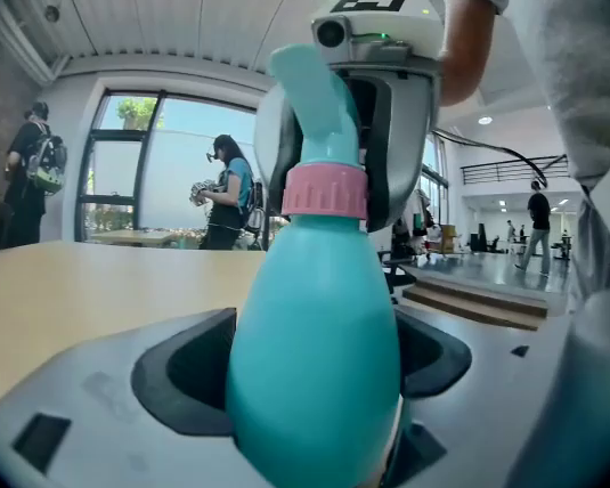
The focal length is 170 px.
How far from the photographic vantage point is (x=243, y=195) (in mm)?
1143

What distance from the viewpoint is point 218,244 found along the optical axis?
44.92 inches

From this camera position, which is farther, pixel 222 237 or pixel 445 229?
pixel 445 229

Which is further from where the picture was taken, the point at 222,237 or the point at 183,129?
the point at 183,129

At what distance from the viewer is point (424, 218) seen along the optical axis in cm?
320.9

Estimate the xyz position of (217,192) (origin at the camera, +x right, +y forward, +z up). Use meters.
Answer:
(-0.613, 1.092, 0.352)

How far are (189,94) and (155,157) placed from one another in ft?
3.133

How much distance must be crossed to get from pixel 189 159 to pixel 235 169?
1.280 metres

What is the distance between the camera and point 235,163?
1.088 m

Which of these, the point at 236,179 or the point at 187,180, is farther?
the point at 187,180

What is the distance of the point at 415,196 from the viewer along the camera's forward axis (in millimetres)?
3039

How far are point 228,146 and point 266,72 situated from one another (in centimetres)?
152.3

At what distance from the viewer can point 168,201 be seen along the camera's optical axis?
171.0 centimetres

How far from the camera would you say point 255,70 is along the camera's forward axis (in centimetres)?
150.2

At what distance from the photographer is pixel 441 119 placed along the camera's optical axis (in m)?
1.809

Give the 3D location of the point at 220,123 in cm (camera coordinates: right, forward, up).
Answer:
(-114.4, 185.6, 158.9)

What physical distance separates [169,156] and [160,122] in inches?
19.47

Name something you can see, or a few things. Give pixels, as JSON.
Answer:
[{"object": "pink collar", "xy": [325, 190]}, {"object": "teal bottle", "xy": [312, 300]}]
